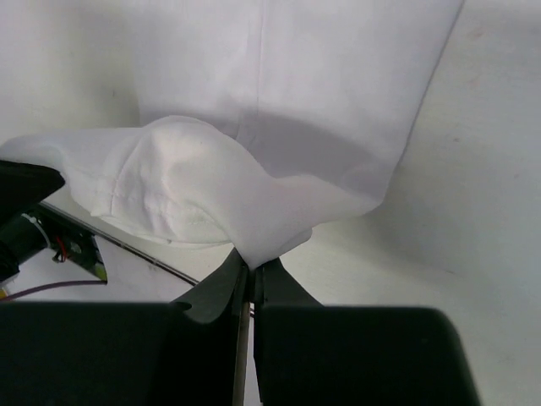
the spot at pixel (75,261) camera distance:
52 cm
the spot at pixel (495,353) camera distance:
25 cm
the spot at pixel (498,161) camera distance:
18 cm
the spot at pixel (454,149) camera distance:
18 cm
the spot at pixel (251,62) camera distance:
21 cm
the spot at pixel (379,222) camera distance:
23 cm
